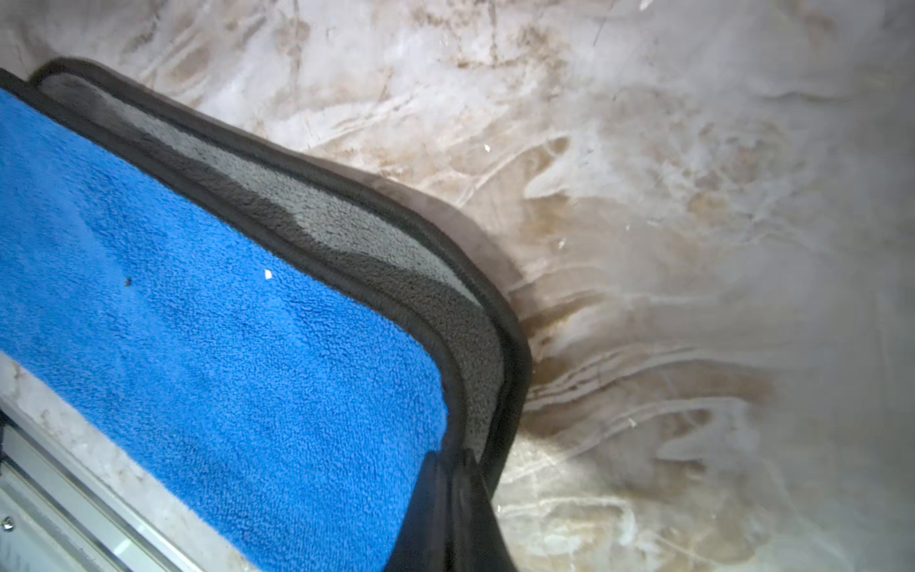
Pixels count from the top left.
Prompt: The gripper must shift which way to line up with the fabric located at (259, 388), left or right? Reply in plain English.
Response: Left.

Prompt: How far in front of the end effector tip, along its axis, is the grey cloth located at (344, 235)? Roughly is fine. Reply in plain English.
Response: About 2 inches, forward only.

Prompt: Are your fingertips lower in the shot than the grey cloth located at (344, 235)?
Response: Yes.

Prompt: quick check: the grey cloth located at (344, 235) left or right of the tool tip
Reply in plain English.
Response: Easy: left.

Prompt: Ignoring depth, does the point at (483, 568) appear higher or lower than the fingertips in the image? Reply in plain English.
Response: In the image, the point at (483, 568) appears lower than the fingertips.

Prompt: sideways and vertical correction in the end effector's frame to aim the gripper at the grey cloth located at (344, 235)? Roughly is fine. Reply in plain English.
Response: It's 2 inches left and 2 inches up in the gripper's frame.

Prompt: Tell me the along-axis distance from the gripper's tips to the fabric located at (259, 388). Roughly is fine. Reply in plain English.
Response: Approx. 2 inches.

